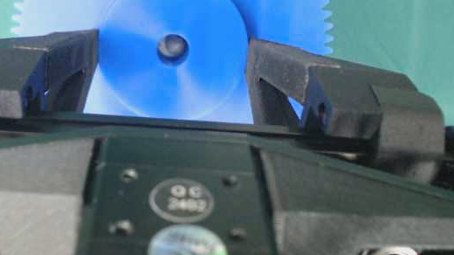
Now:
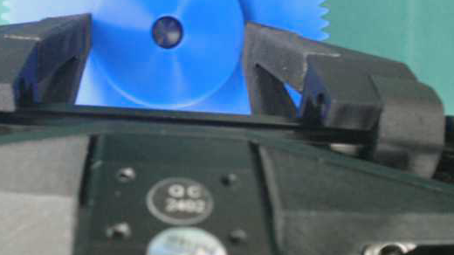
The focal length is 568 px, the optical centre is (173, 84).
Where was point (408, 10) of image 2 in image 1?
[412, 10]
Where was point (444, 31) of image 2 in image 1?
[447, 30]
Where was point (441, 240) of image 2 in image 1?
moved
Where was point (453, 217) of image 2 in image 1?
moved
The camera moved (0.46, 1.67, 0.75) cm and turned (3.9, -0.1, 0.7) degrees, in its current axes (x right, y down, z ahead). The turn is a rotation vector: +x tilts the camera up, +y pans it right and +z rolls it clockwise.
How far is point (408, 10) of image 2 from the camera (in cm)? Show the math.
Match in image 1: (412, 10)
Lens distortion: small
Without the rotation = (412, 10) rotated by (-3.9, 0.1, -0.7) degrees = (411, 46)
Shift in y = 46 − 10 = 36 px
Pixels from centre = 46 − 84 = -38 px
Depth = (focal length × move down − pixels from centre × move ahead) ÷ shift = (568 × 1.67 − (-38) × 0.75) ÷ 36 = (948.56 − (-28.5)) ÷ 36 = 977.06 ÷ 36 = 27.1 cm
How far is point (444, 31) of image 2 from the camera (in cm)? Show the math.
Match in image 1: (447, 30)
Lens distortion: small
Without the rotation = (447, 30) rotated by (-3.9, 0.1, -0.7) degrees = (447, 65)
Shift in y = 65 − 31 = 34 px
Pixels from centre = 65 − 84 = -19 px
Depth = (focal length × move down − pixels from centre × move ahead) ÷ shift = (568 × 1.67 − (-19) × 0.75) ÷ 34 = (948.56 − (-14.25)) ÷ 34 = 962.81 ÷ 34 = 28.3 cm
